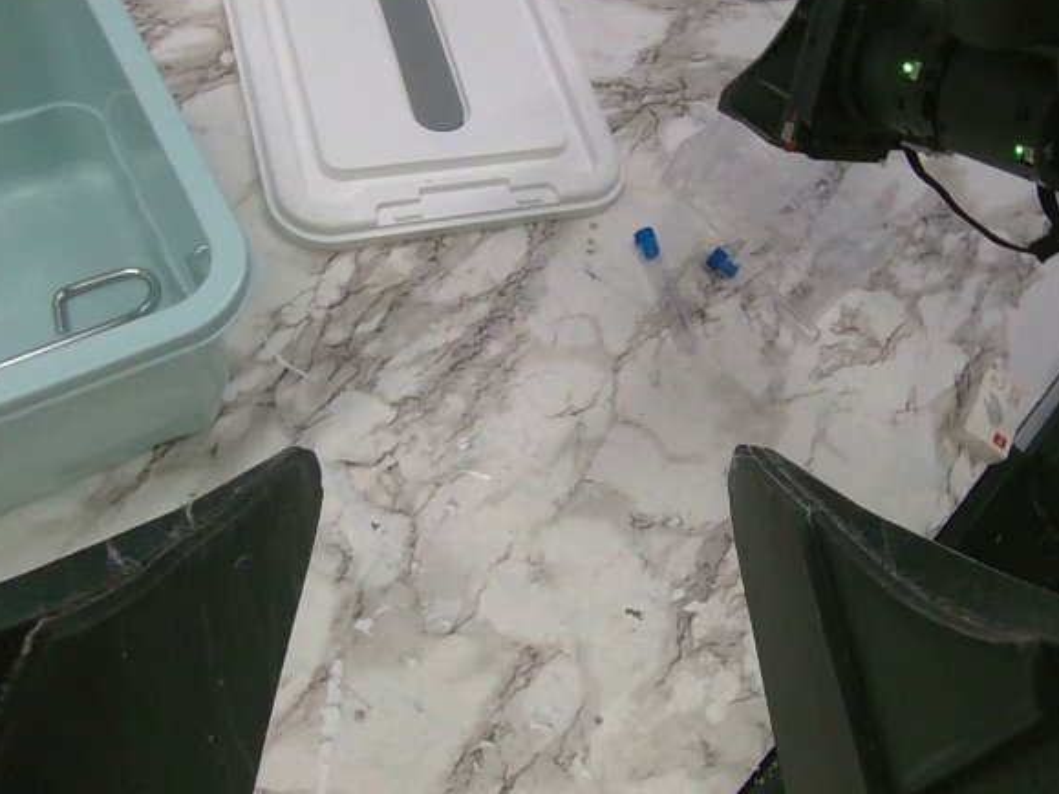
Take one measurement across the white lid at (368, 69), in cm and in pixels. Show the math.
True span ≈ 20.7 cm
Edge pixels: (243, 87), (567, 41)
Span in the image = sqrt((567 - 243)^2 + (87 - 41)^2) = 327 px
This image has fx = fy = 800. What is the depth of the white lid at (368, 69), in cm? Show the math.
Depth = focal length * true span / span in the image = 800 * 20.7 / 327 = 50.6 cm
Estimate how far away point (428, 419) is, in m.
0.413
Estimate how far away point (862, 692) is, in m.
0.087
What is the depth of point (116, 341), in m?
0.244
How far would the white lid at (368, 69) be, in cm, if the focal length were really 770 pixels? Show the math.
Depth = focal length * true span / span in the image = 770 * 20.7 / 327 = 48.7 cm
